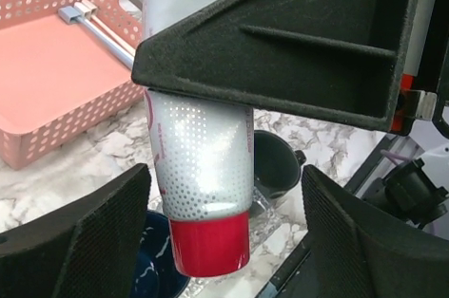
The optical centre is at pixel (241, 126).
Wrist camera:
Please determine the vector pointing from the gripper's fingertips to the toothpaste tube, with components in inches along the camera axes (x right, y down, z forward).
=> [-0.2, -0.6, -1.1]
